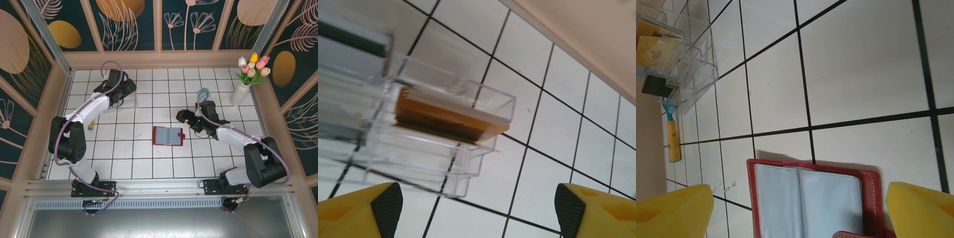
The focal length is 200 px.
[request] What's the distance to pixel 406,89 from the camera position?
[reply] about 136 mm
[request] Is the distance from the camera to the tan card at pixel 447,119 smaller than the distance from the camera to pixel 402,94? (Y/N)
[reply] N
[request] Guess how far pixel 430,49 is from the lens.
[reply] about 251 mm
